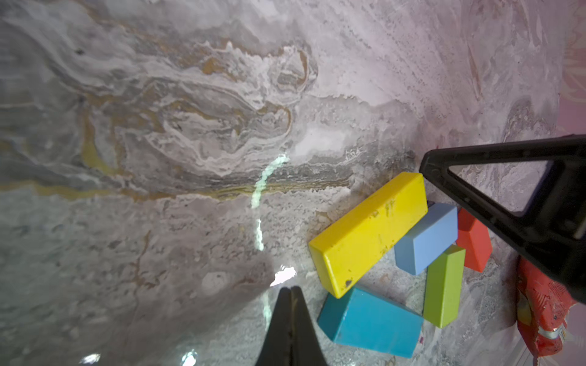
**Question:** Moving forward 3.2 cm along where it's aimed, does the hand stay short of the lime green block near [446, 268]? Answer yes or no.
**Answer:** yes

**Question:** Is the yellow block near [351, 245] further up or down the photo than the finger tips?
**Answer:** In the photo, the yellow block near [351, 245] appears further up.

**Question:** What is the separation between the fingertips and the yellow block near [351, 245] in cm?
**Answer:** The yellow block near [351, 245] sits 3.9 cm from the gripper's fingertips.

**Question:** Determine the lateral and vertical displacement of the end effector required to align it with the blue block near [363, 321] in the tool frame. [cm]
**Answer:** To line the gripper up with the blue block near [363, 321], it should move 4.2 cm to the right and 3.4 cm down.

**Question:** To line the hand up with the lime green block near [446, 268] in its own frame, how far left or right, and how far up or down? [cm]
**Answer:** The sideways and vertical offset from the gripper's axis to the lime green block near [446, 268] is 12.9 cm to the right and 4.9 cm down.

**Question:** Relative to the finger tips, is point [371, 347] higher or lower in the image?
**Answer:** In the image, point [371, 347] appears lower than the finger tips.

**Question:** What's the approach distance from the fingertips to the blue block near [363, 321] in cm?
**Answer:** The forward offset of the blue block near [363, 321] from the gripper's fingertips along the tool axis is 0.9 cm.

